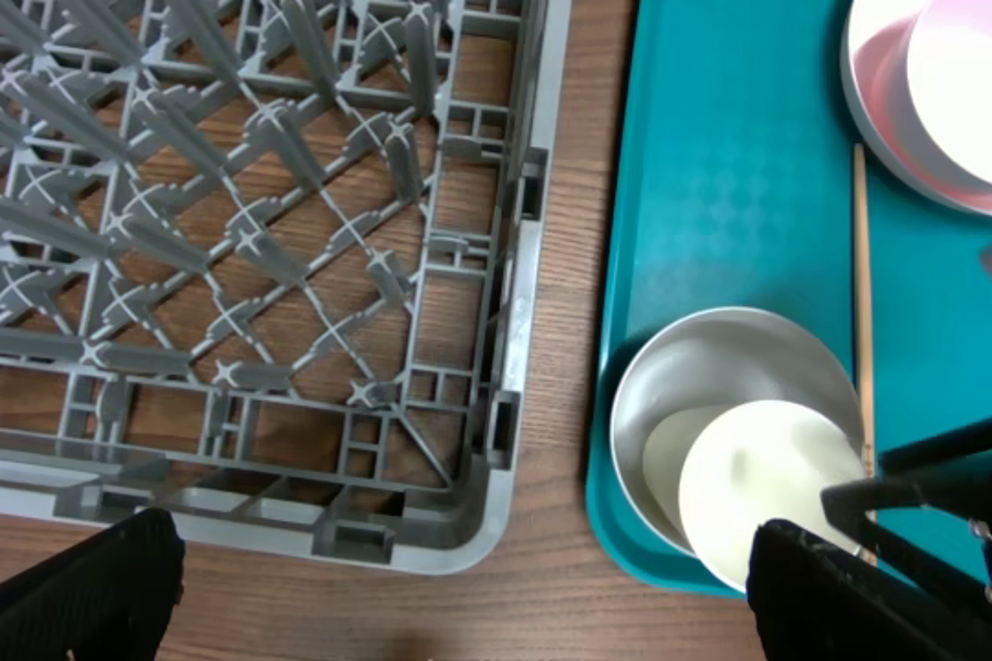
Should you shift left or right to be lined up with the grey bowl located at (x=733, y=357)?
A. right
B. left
A
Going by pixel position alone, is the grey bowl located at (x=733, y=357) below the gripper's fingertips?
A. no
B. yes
A
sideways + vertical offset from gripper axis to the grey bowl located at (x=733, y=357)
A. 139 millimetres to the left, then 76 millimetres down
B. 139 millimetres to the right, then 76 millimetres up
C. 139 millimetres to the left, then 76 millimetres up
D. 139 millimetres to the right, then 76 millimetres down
D
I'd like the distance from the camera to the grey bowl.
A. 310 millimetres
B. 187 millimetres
A
